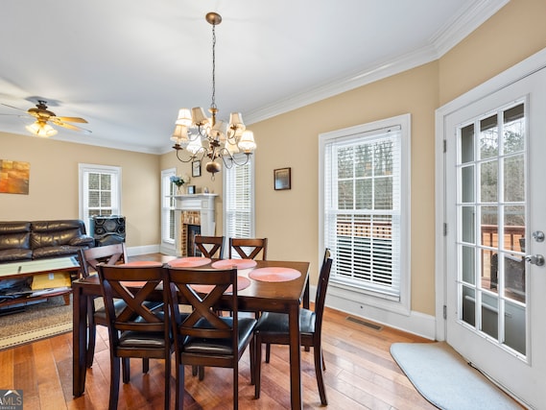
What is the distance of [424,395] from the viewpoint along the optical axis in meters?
1.73

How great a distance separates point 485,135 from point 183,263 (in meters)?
2.53

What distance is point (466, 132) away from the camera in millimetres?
2114

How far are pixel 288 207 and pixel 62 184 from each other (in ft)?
15.8

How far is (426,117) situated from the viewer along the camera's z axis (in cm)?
243

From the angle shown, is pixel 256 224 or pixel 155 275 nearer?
pixel 155 275

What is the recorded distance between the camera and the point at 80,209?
546cm

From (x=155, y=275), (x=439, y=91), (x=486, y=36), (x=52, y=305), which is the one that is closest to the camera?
(x=155, y=275)

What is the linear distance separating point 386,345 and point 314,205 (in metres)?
1.63

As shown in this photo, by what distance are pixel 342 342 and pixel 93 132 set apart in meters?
5.63

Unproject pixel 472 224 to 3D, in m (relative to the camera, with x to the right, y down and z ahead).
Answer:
(1.56, 0.15, 2.07)

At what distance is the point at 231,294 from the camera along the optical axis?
1470 millimetres

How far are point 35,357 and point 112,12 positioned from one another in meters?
2.78

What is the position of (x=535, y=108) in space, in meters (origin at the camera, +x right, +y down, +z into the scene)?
(1.53, -0.56, 1.55)

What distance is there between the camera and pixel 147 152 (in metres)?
6.44

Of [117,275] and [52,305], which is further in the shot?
[52,305]

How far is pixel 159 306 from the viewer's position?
80.8 inches

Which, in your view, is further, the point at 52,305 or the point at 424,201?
the point at 52,305

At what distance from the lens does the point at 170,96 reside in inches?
136

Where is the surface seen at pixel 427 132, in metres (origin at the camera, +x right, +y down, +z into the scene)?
(1.41, -0.67, 2.43)

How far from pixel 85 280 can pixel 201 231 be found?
333 cm

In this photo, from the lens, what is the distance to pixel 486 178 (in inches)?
76.4

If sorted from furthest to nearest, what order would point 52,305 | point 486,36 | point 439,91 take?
point 52,305 > point 439,91 > point 486,36
